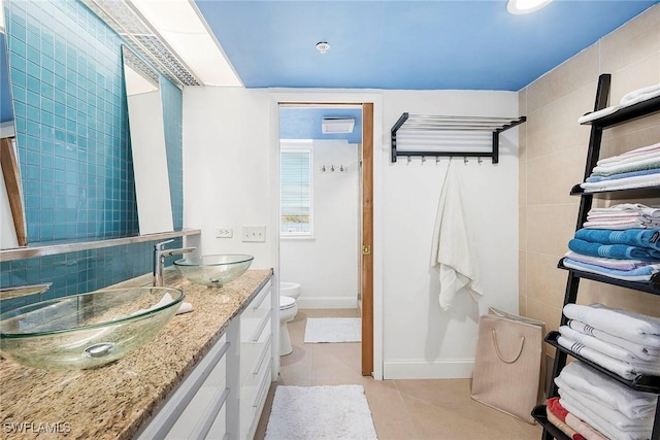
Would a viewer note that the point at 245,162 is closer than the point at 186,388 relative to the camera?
No

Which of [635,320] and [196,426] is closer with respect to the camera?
[196,426]

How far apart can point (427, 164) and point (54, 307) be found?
2.17 m

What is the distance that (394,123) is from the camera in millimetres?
2365

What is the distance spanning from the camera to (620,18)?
1.51 metres

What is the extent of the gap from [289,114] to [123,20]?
1.77 meters

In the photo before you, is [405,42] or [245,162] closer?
[405,42]

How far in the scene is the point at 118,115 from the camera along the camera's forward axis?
5.41 feet

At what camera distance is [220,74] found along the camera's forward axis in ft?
7.01

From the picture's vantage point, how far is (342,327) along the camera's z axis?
3486 mm

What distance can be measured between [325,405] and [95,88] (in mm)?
2074

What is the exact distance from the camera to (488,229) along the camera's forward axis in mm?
2400

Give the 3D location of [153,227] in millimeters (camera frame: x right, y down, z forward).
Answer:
(-995, 41, 1867)

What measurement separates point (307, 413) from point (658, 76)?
238 centimetres

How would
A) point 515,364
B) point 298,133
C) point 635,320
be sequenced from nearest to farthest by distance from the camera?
point 635,320 → point 515,364 → point 298,133

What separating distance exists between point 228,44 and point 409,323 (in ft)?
6.89

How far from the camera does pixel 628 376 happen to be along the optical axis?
122 cm

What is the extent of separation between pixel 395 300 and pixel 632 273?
1376 mm

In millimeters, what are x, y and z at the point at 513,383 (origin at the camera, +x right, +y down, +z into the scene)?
(1110, 994, 2012)

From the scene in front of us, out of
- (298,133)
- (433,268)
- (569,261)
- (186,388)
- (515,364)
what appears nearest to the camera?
(186,388)

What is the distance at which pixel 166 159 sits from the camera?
1999mm

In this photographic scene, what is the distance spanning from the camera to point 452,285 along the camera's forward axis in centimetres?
224

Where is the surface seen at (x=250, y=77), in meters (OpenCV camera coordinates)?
(-0.52, -0.92, 2.14)
